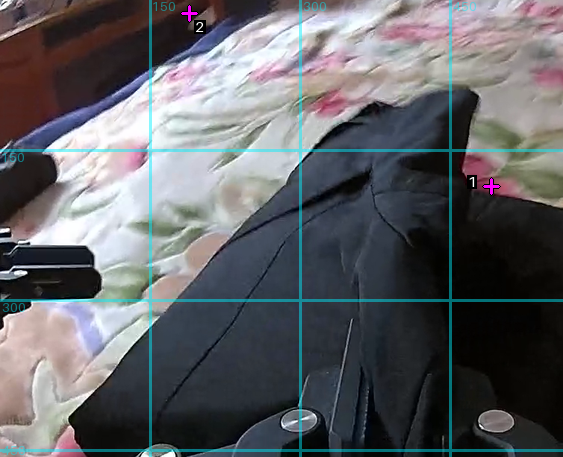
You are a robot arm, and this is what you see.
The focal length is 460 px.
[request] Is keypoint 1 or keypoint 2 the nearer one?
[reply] keypoint 1
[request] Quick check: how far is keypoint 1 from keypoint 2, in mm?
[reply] 1911
